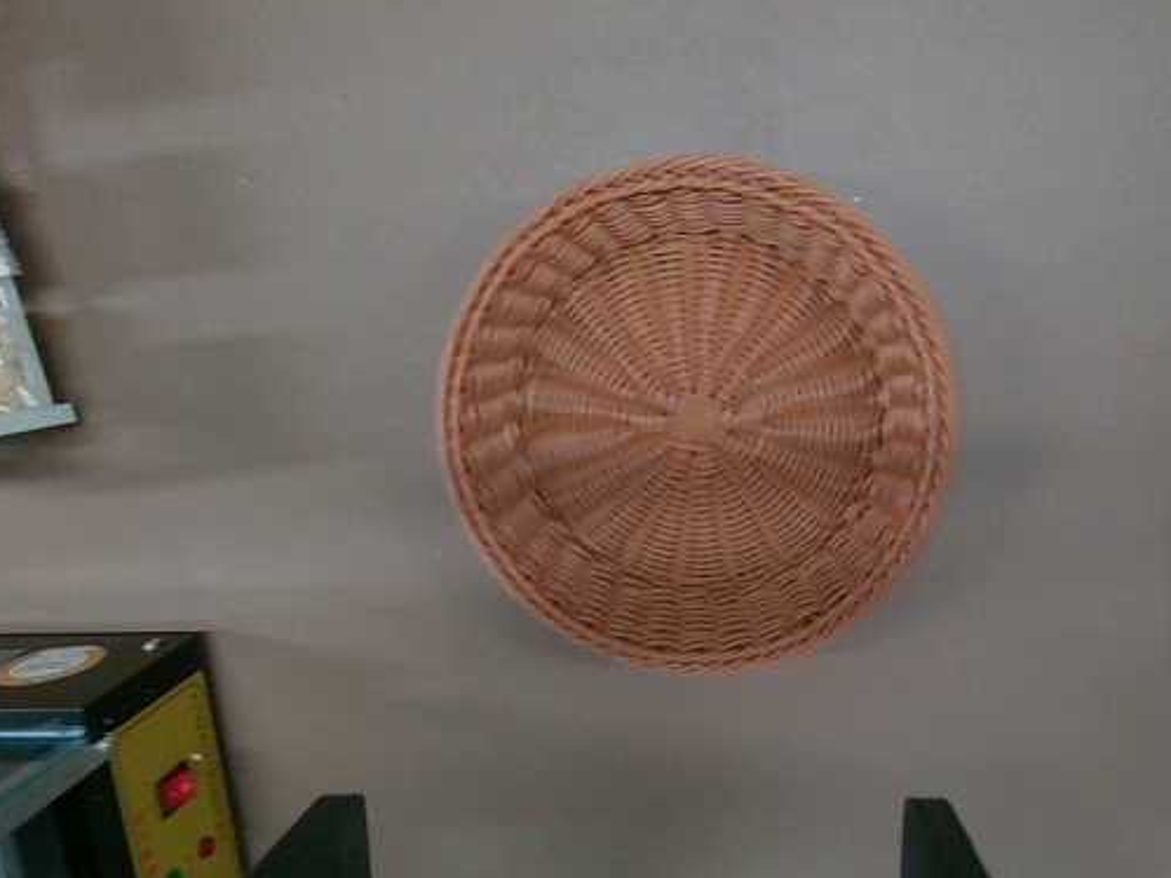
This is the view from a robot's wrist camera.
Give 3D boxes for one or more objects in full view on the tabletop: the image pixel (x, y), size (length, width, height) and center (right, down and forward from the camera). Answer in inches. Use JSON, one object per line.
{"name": "brown wicker basket", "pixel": [698, 412], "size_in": [11.1, 11.1, 2.3], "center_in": [2.6, -0.3, 21.2]}

